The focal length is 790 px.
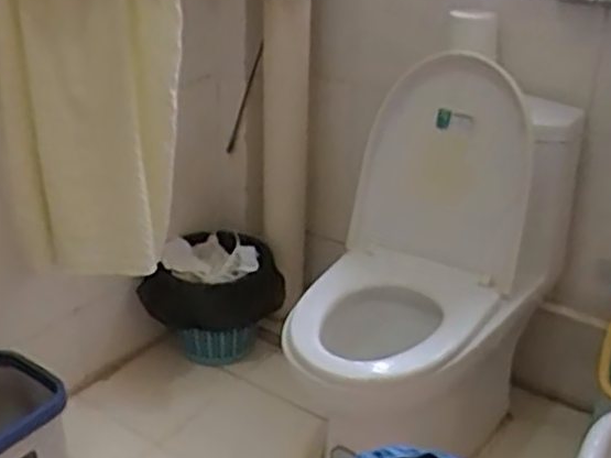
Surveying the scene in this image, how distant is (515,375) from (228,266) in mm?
769

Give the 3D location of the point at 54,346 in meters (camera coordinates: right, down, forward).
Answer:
(-0.590, 0.276, 1.827)

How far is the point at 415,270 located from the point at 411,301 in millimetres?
69

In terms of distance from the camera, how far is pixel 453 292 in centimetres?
160.5

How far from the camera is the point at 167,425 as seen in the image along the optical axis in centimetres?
189.3

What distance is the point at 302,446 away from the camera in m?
1.70

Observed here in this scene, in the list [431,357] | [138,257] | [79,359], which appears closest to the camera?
[431,357]

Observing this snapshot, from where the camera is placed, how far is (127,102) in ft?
4.92

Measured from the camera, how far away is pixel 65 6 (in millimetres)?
1449

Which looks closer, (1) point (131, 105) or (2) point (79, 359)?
(1) point (131, 105)

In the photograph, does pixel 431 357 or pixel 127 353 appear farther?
pixel 127 353

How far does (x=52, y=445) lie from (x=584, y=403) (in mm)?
1216

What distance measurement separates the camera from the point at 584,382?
1895 mm

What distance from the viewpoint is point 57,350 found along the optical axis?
1.85 meters

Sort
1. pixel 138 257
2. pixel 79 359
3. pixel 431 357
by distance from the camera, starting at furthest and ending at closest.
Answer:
pixel 79 359 → pixel 138 257 → pixel 431 357

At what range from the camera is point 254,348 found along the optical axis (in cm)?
223.0

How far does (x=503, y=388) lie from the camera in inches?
78.23

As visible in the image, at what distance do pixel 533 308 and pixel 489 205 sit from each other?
314 mm

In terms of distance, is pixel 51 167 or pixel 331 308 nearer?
pixel 51 167

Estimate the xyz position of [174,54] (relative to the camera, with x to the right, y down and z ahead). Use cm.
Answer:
(-25.3, -33.6, 151.2)

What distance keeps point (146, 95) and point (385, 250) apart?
60.4 cm

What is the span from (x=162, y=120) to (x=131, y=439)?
766 millimetres

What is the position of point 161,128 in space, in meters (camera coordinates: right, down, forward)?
(-0.288, -0.201, 1.563)
